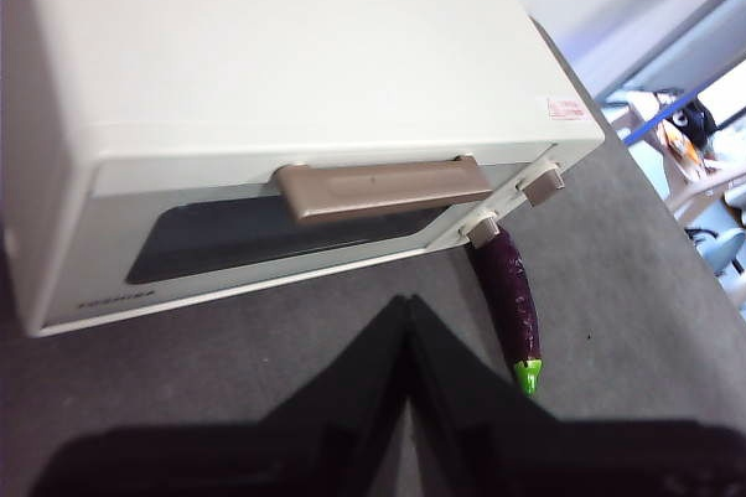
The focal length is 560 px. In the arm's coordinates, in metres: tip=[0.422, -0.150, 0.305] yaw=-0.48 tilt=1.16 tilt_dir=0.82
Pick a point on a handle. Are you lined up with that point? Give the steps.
Handle: pixel (348, 192)
Spot straight below the gripper: (275, 445)
Error right in the image ≈ 0.019 m
Error up in the image ≈ 0.121 m
Image right, in the arm's axes = (cos(yaw), sin(yaw)) = (cos(-0.48), sin(-0.48)) = (0.887, -0.462)
Image up, in the arm's axes = (-sin(yaw), cos(yaw)) = (0.462, 0.887)
Move = error right * image right + error up * image up = 0.019 * (0.887, -0.462) + 0.121 * (0.462, 0.887) = (0.073, 0.099) m
Goal = tip + move = (0.422, -0.150) + (0.073, 0.099) = (0.495, -0.051) m
Length of the move = sqrt(0.073^2 + 0.099^2) = 0.123 m
Lined up (within 0.02 m)? 0.123 >= 0.02, so no
